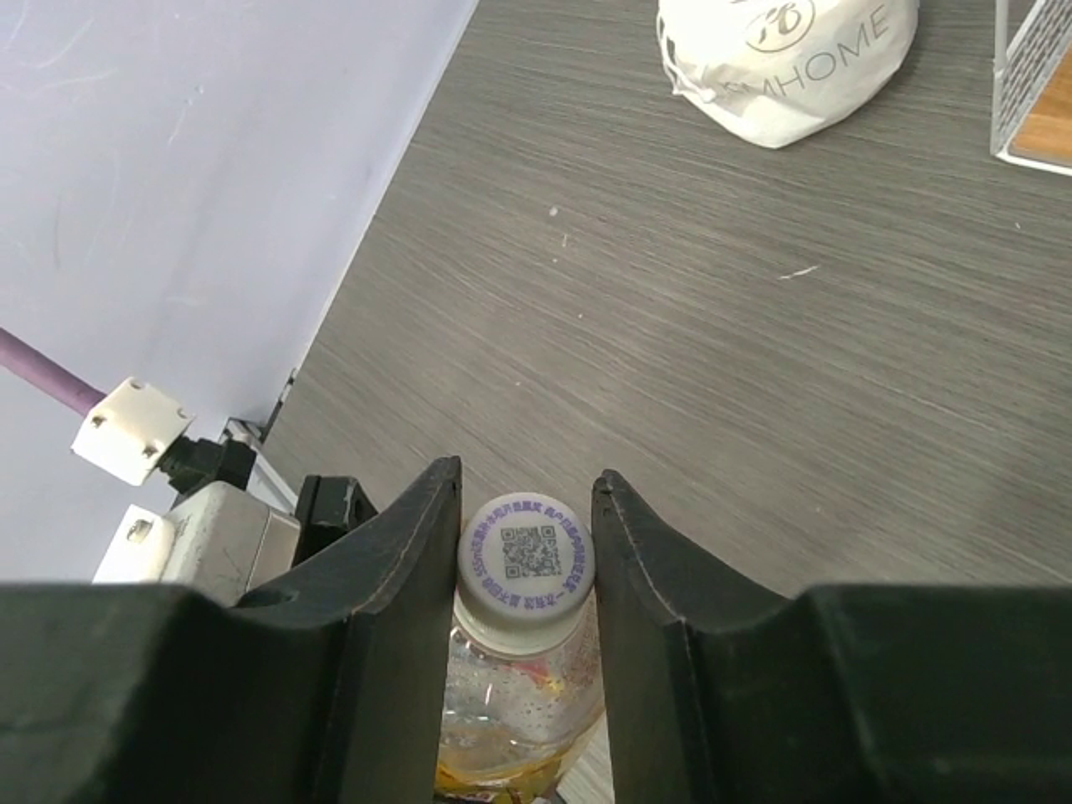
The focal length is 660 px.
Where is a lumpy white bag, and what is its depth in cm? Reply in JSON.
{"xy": [776, 71], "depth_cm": 36.1}
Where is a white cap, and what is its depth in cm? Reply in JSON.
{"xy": [526, 556], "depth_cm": 13.0}
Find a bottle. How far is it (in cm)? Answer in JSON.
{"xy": [523, 702], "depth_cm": 15.1}
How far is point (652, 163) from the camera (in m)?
0.485
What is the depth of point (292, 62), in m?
0.612
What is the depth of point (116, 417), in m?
0.154
